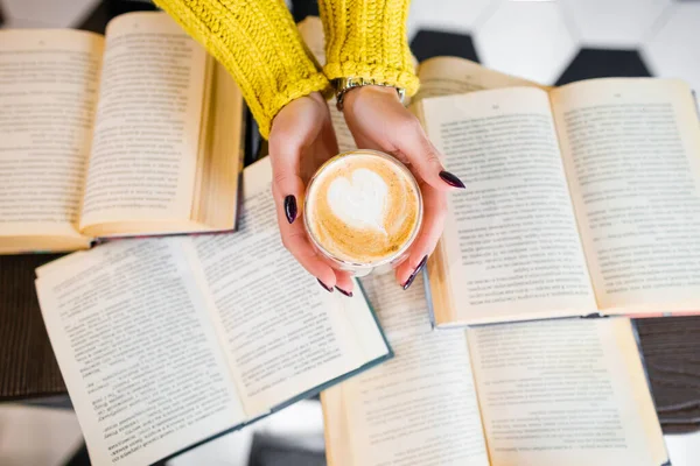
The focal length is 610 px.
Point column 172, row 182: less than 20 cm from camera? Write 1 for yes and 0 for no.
0
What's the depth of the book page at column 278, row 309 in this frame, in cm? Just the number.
50.8
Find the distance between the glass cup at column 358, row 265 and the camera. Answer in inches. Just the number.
16.5
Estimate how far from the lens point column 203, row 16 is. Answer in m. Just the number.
0.479
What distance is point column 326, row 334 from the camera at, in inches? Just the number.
19.7
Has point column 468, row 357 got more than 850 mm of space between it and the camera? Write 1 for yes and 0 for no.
0
